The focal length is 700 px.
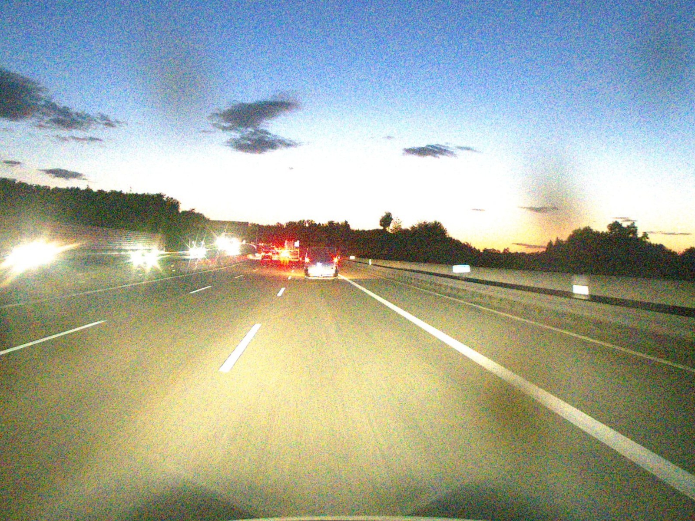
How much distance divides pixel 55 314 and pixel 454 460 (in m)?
14.1

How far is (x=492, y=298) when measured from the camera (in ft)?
83.8

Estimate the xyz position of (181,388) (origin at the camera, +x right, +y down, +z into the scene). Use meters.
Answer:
(-1.92, 1.41, 8.08)

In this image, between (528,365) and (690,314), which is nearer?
(528,365)

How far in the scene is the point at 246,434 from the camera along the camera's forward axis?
6.07 m

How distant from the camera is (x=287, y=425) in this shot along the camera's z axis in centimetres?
641

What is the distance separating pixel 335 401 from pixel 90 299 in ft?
54.1

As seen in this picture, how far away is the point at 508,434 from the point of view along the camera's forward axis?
6.25 metres

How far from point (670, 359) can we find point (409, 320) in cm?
721

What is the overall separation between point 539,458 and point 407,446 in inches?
40.7

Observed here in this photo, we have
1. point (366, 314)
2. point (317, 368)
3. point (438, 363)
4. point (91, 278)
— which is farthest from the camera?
point (91, 278)

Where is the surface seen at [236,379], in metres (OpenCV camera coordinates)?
(-1.38, 1.40, 8.65)

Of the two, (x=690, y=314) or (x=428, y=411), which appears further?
(x=690, y=314)

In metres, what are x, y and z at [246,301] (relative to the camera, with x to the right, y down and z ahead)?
(-3.40, 1.29, 23.44)

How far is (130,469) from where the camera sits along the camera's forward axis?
5.05 metres

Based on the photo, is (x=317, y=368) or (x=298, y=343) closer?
(x=317, y=368)

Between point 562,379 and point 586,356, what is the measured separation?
2470 millimetres

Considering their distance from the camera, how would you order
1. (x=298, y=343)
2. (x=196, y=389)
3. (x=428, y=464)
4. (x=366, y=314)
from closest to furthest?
(x=428, y=464), (x=196, y=389), (x=298, y=343), (x=366, y=314)

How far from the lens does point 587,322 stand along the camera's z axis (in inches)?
644

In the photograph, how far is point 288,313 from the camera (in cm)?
1881

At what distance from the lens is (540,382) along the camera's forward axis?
8.94 metres

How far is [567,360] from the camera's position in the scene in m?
10.9

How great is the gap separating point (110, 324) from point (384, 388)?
8.53 m
